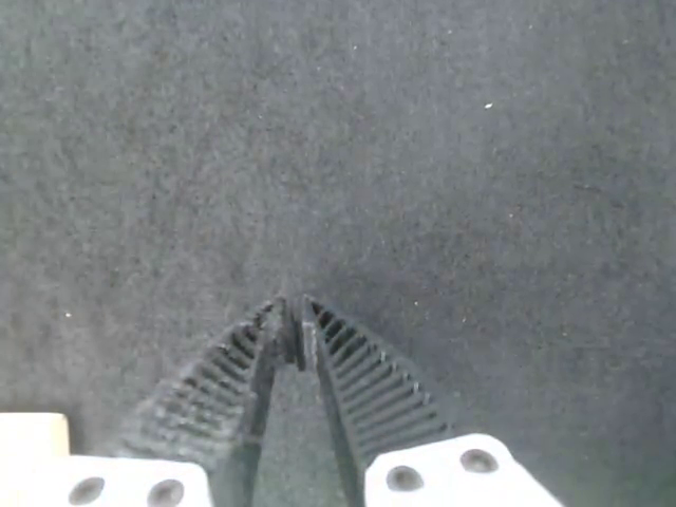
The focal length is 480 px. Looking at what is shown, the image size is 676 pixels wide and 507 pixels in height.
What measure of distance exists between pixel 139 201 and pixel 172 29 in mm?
49

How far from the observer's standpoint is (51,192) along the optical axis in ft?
0.45

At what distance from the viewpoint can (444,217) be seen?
0.14 metres

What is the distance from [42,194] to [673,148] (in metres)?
0.18

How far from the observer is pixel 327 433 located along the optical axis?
137mm

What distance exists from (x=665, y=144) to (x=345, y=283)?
0.10 meters

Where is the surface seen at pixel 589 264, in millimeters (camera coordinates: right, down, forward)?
(72, 5, 135)

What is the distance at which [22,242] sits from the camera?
13.8 centimetres

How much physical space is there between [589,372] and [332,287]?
0.08m

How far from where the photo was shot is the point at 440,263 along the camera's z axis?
13.5 centimetres

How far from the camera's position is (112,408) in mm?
139

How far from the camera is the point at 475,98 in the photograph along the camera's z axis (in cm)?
13.4

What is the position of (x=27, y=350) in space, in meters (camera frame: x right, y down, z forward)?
(-0.088, 0.030, 0.139)

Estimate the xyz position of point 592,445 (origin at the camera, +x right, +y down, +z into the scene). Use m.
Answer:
(0.075, 0.057, 0.138)

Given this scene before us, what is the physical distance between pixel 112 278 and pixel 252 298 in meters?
0.04

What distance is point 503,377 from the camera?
13.7 cm

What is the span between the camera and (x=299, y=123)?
13.4cm

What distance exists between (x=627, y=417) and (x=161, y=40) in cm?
16.9
